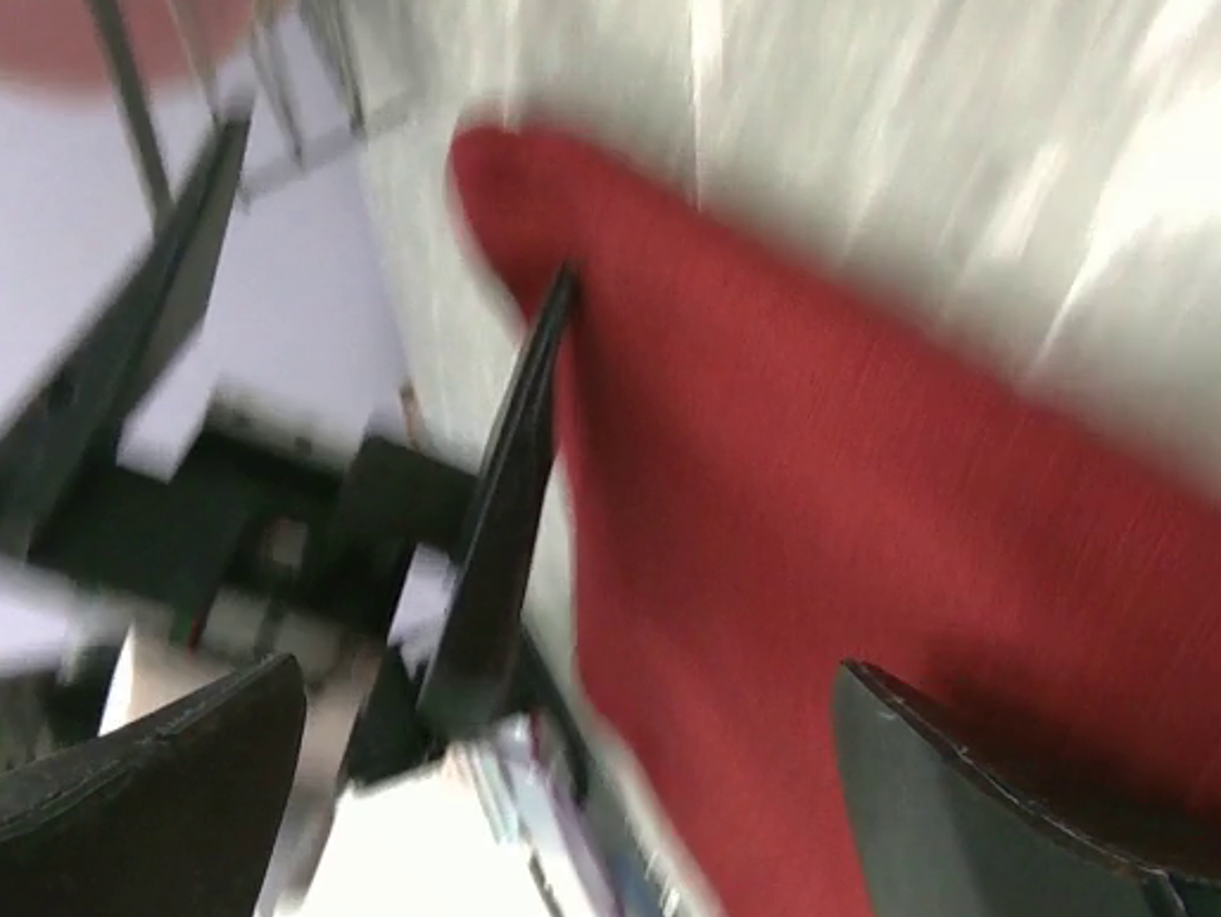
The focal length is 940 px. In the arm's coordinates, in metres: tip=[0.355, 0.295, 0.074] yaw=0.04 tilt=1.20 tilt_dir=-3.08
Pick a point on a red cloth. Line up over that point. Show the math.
Red cloth: pixel (806, 488)
Going straight down, the gripper lands at: (862, 582)
Error right in the image ≈ -0.019 m
Error up in the image ≈ 0.005 m
Image right, in the arm's axes = (cos(yaw), sin(yaw)) = (cos(0.04), sin(0.04)) = (0.999, 0.040)
Image up, in the arm's axes = (-sin(yaw), cos(yaw)) = (-0.040, 0.999)
Move = error right × image right + error up × image up = -0.019 × (0.999, 0.040) + 0.005 × (-0.040, 0.999) = (-0.019, 0.004) m
New position = tip + move = (0.355, 0.295) + (-0.019, 0.004) = (0.336, 0.299) m
Length of the move = √((-0.019)² + 0.004²) = 0.019 m
Lined up already (within 0.02 m)? 0.019 < 0.02, so yes
